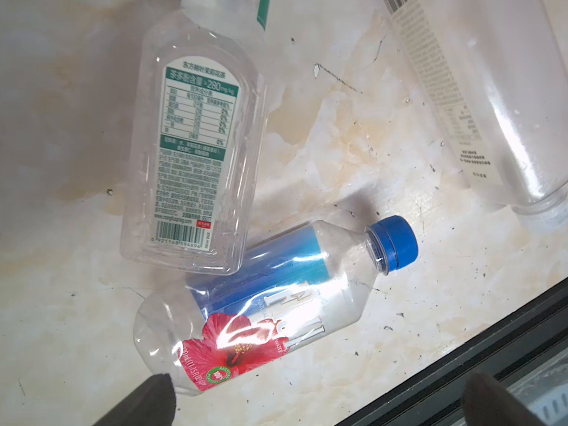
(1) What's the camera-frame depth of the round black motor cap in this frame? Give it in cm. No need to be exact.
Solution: Round black motor cap not visible.
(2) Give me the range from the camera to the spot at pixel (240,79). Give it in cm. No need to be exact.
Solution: 14
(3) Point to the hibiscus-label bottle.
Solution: (261,308)
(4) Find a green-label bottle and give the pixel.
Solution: (194,146)
